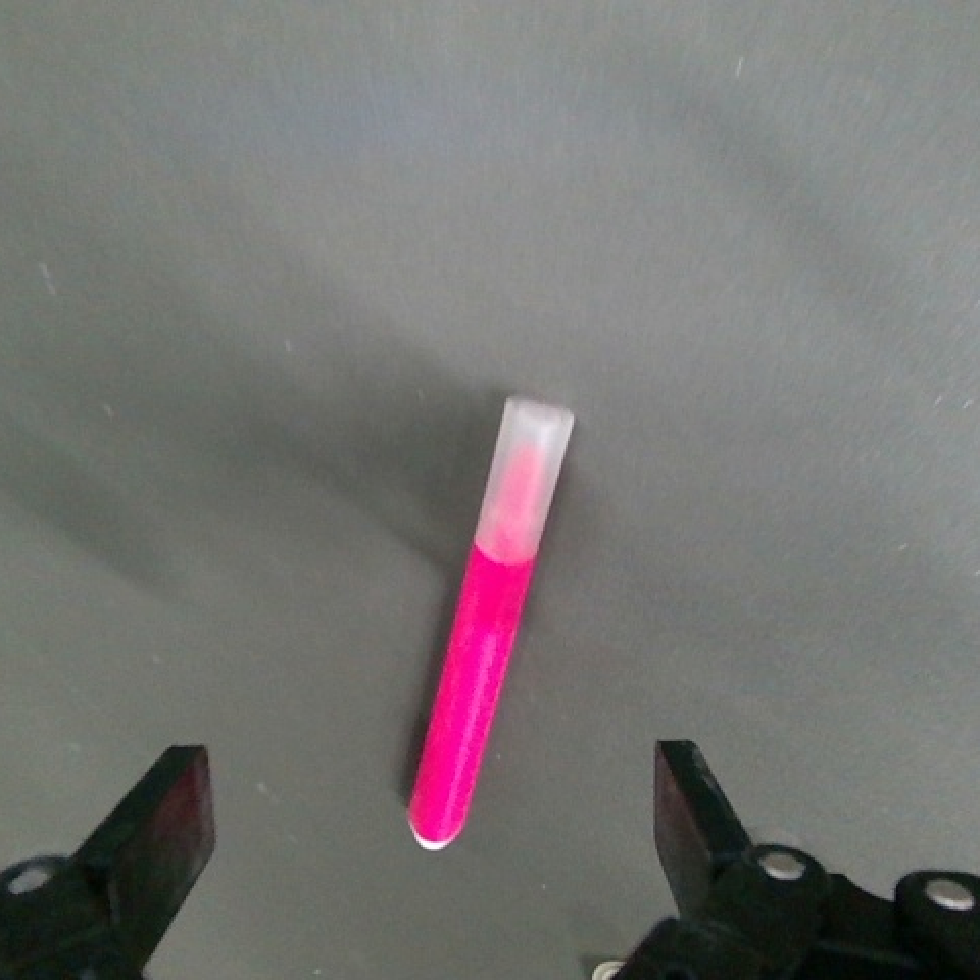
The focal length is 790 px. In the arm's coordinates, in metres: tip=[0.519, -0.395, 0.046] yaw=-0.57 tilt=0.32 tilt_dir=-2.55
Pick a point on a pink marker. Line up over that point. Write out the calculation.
Pink marker: pixel (535, 429)
Spot straight below the gripper: (464, 687)
Offset right in the image ≈ 0.018 m
Offset up in the image ≈ 0.067 m
Image right, in the arm's axes = (cos(yaw), sin(yaw)) = (cos(-0.57), sin(-0.57)) = (0.842, -0.540)
Image up, in the arm's axes = (-sin(yaw), cos(yaw)) = (0.540, 0.842)
Move = offset right × image right + offset up × image up = 0.018 × (0.842, -0.540) + 0.067 × (0.540, 0.842) = (0.051, 0.047) m
Goal = tip + move = (0.519, -0.395) + (0.051, 0.047) = (0.570, -0.348) m
Length of the move = √(0.051² + 0.047²) = 0.069 m
Lined up already (within 0.02 m)? 0.069 ≥ 0.02, so no
